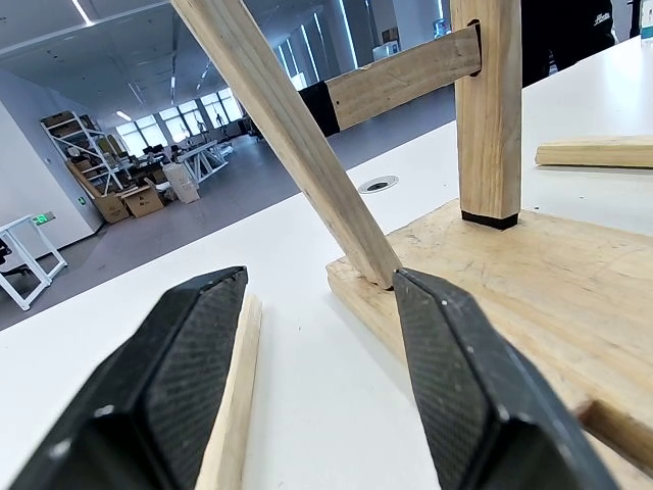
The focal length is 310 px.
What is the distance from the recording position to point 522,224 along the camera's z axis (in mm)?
205

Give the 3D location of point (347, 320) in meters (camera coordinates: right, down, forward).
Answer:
(0.015, 0.042, 0.223)

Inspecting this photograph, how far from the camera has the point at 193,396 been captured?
65 millimetres

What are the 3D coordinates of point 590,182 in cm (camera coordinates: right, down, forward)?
(23.4, -7.1, 27.5)

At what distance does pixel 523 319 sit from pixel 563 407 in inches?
4.12

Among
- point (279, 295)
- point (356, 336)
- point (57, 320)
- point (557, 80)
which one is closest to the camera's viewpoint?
point (356, 336)

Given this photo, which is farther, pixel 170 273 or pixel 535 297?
pixel 170 273

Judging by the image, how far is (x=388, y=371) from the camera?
176mm

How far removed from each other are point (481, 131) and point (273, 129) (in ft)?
0.433

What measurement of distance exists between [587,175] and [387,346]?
0.868 feet

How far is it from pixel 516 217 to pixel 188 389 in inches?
8.57

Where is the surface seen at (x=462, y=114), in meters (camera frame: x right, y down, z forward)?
(0.088, -0.095, 0.201)

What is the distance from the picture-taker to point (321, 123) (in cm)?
16.1

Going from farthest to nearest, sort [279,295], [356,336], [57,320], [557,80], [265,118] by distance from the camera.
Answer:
[557,80]
[57,320]
[279,295]
[356,336]
[265,118]

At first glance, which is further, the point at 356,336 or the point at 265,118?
the point at 356,336

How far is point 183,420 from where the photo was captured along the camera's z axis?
6.1 cm

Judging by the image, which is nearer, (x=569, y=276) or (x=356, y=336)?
(x=569, y=276)

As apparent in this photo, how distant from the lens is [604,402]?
10.2 centimetres

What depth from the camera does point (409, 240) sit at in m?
0.231

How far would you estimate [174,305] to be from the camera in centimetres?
6.9

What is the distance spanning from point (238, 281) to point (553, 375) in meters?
0.119

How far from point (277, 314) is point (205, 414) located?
0.185m

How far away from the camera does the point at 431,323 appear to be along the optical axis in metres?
0.071
